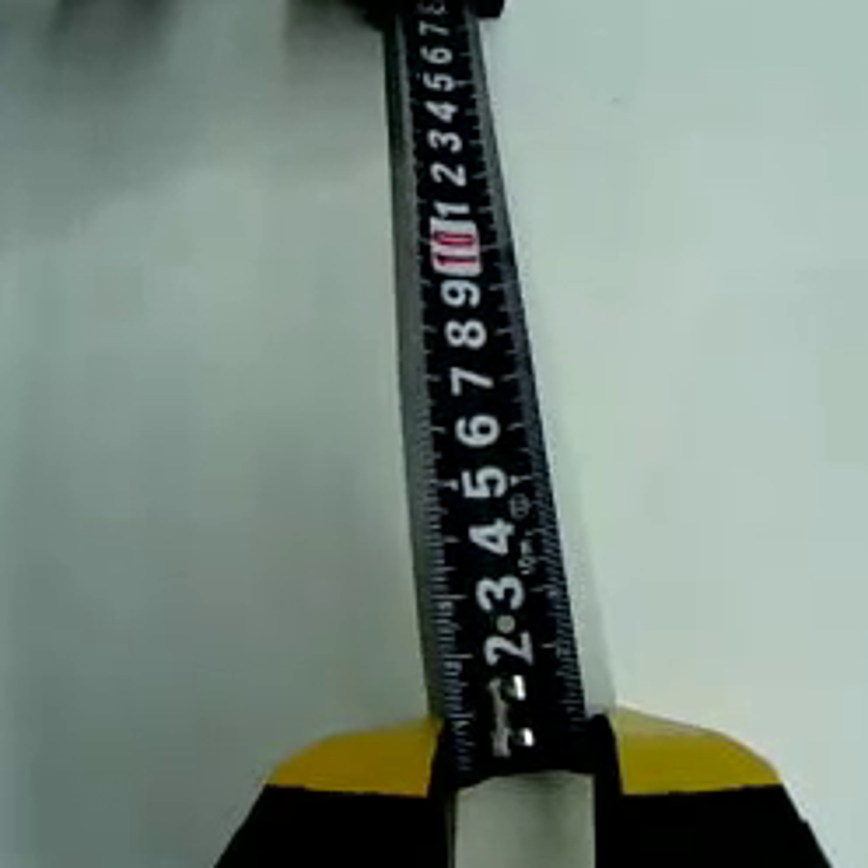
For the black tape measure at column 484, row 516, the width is 2.4 cm.
